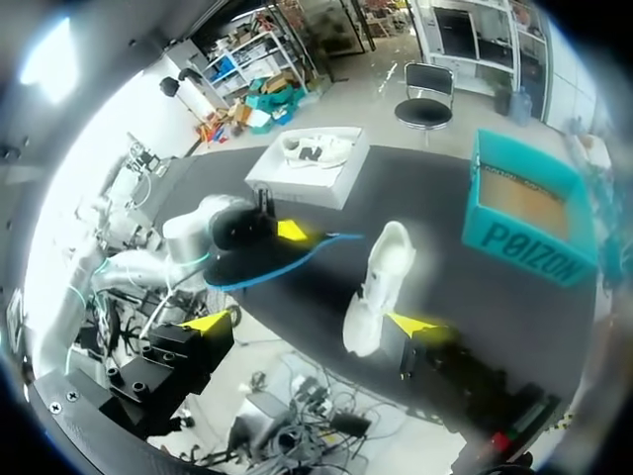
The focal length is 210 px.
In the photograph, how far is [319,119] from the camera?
2393 millimetres

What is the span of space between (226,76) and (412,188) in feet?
15.670

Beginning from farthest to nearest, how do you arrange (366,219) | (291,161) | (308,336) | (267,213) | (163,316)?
(163,316), (291,161), (366,219), (308,336), (267,213)

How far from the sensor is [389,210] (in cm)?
55.0

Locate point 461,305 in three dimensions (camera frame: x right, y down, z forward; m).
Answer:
(0.339, 0.147, 0.361)

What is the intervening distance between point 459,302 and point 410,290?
0.125 m

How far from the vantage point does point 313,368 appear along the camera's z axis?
103.6 cm

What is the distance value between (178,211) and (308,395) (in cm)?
135.0

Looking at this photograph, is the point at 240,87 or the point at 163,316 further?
the point at 240,87

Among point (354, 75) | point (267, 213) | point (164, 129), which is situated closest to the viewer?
point (267, 213)

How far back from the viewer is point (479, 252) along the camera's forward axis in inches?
15.26

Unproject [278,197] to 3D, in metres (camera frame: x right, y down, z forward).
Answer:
(-0.115, -0.154, 0.745)

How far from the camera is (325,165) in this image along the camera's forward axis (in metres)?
0.714

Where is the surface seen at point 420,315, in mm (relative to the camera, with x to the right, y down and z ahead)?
(246, 167, 396)

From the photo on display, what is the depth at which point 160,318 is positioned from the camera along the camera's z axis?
4.744 feet

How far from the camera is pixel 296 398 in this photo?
0.936 meters

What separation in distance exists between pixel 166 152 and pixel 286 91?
289.3cm

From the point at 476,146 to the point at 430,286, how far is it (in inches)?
14.68

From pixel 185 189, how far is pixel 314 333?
4.341ft

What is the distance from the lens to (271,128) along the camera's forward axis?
2814 millimetres

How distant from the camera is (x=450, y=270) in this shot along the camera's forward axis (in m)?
0.408

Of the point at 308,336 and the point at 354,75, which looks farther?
the point at 354,75

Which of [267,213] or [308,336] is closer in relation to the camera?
[267,213]
